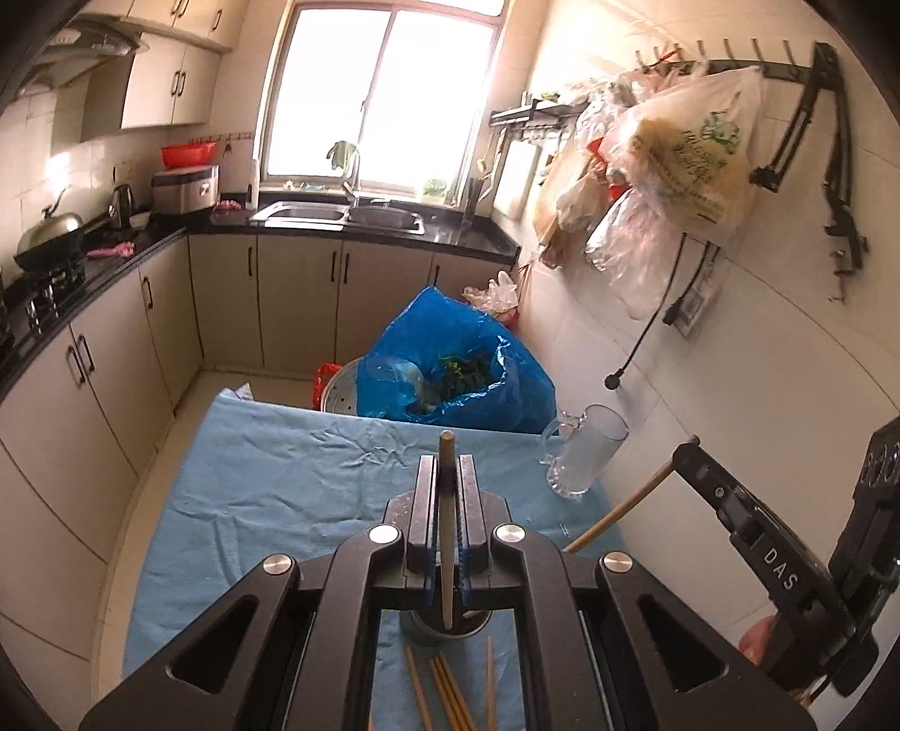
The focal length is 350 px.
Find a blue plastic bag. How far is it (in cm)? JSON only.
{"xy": [436, 328], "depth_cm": 79.5}
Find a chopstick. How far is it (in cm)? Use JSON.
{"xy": [410, 660], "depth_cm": 28.9}
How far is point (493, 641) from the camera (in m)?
0.327
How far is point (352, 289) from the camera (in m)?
1.374
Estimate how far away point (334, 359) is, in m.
1.567
